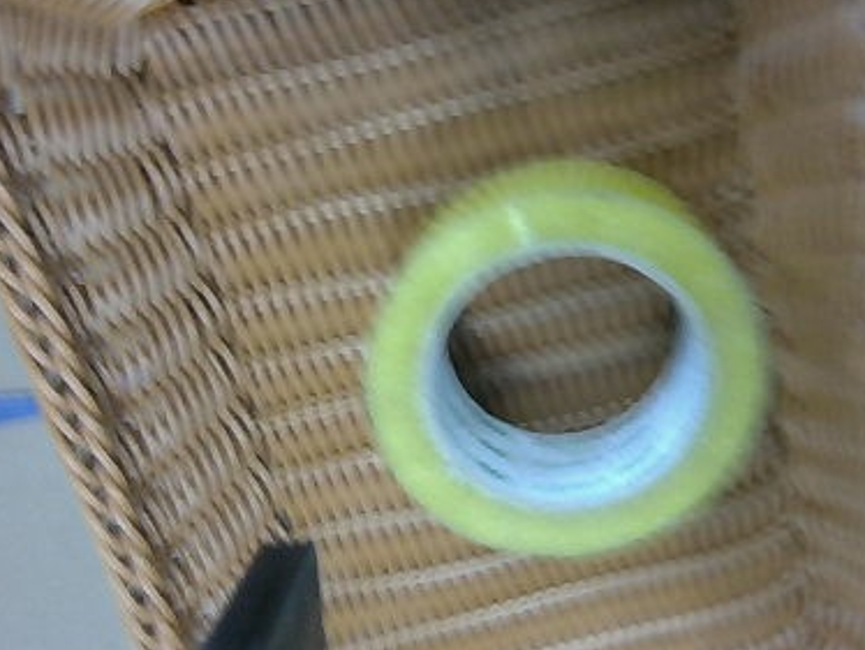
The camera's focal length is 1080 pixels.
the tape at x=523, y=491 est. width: 11.0 centimetres
